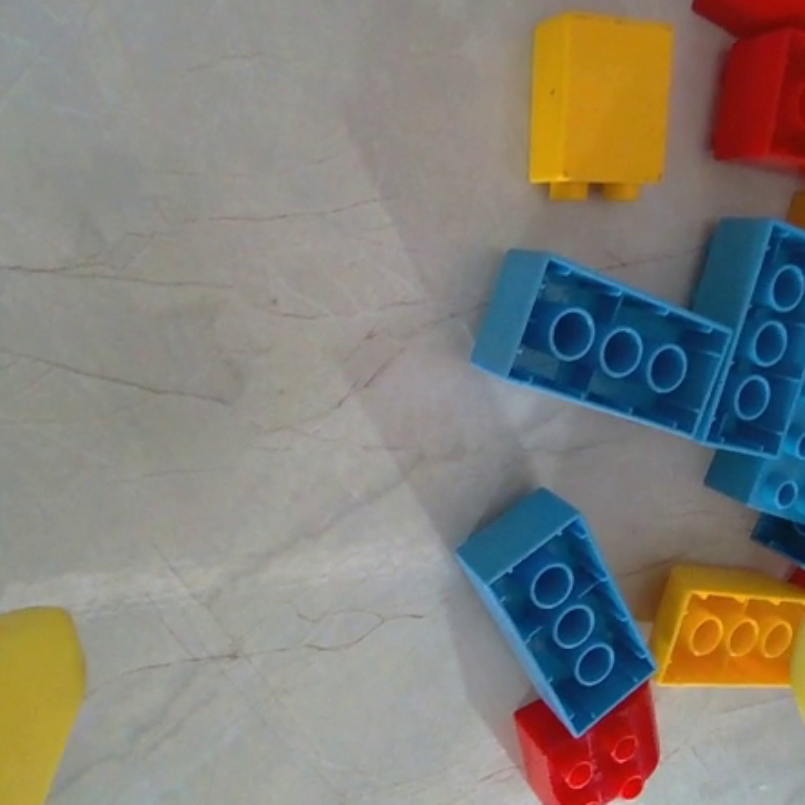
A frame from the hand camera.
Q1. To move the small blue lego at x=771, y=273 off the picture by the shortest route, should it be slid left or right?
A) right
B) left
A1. A

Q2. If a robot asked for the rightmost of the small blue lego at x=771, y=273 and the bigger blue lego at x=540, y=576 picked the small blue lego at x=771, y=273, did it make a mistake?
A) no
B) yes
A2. A

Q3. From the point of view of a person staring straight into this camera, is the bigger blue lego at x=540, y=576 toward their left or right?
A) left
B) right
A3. A

